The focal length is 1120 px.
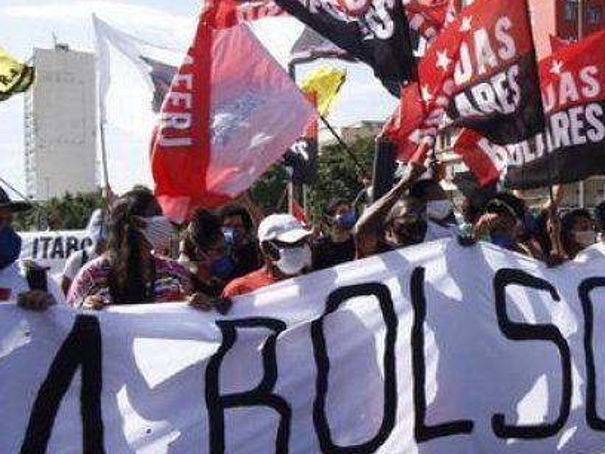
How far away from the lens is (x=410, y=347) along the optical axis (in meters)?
4.94

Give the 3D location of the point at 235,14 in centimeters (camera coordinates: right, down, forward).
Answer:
(-46, -146, 780)

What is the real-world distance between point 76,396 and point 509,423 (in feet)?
6.90

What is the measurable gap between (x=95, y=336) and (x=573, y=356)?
249 cm

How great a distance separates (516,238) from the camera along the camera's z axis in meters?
7.35

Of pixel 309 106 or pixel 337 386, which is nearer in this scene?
pixel 337 386

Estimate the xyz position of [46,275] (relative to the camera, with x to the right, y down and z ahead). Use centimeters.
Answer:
(-94, 18, 423)

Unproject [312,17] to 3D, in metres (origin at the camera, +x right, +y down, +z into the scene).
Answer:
(0.06, -1.32, 7.11)

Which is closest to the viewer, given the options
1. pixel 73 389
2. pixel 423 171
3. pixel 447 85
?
pixel 73 389

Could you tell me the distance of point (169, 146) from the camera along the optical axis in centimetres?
743

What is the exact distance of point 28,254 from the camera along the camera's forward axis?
829 inches

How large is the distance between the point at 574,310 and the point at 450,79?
2168mm

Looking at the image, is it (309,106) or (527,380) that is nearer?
(527,380)

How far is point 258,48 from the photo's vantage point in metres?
7.74

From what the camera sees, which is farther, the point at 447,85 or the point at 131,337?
the point at 447,85

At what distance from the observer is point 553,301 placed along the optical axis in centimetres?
551

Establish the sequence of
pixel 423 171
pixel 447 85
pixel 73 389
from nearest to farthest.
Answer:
pixel 73 389
pixel 423 171
pixel 447 85

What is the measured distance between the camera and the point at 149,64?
9491 millimetres

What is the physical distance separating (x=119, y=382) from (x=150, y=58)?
5774 mm

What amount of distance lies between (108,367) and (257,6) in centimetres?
427

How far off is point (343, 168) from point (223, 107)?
66.3m

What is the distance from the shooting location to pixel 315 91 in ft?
41.6

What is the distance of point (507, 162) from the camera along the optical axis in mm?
7152
